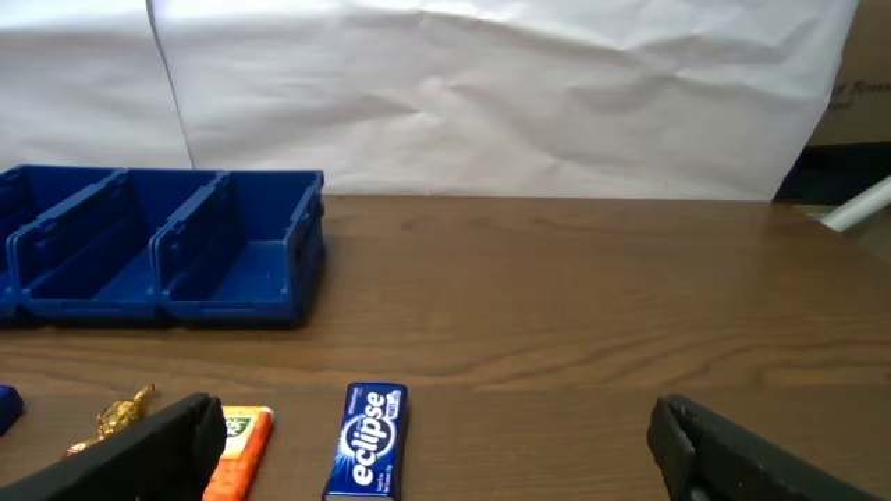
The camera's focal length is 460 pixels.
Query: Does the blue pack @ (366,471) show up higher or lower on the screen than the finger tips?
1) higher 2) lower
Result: 2
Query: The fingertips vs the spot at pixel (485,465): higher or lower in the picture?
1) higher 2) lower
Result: 1
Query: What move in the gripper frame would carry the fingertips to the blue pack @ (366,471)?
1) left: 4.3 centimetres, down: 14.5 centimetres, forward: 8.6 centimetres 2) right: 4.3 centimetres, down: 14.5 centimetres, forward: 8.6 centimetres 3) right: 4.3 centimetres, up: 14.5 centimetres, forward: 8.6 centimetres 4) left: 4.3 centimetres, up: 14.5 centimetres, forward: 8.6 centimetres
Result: 1
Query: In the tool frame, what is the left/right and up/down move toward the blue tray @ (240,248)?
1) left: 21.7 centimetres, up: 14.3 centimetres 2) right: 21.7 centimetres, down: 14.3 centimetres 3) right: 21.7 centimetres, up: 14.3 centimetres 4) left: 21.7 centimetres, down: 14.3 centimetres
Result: 4
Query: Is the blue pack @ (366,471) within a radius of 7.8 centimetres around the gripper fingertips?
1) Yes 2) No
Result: 2
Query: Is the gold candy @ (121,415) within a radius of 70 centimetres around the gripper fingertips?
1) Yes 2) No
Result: 1
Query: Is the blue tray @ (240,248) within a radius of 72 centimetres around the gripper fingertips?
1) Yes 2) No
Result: 1
